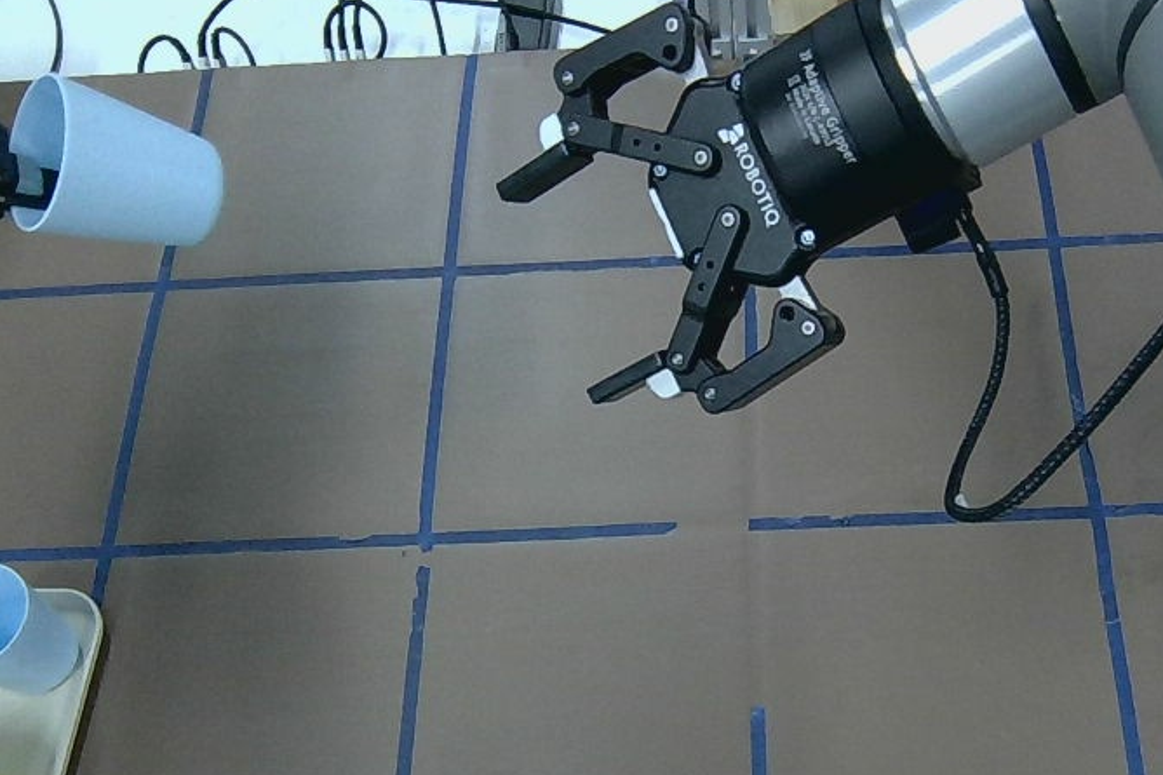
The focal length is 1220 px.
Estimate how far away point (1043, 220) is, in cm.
98.5
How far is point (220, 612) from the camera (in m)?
0.875
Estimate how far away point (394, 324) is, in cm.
97.9
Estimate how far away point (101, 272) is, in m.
1.014
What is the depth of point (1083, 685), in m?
0.824
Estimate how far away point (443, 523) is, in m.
0.901
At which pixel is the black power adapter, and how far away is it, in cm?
(530, 16), 118.5 cm
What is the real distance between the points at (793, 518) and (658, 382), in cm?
40.4
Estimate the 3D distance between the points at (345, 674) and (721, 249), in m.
0.519
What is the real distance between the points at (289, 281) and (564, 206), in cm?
23.3
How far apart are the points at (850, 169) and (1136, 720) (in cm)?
51.0
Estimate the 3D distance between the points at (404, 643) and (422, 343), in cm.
25.1
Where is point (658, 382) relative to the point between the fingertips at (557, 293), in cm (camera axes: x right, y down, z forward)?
4.3, 4.0, -1.9
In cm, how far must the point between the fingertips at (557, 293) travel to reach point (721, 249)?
8.5
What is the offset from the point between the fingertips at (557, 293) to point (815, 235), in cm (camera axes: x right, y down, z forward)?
10.4, -0.9, -6.0
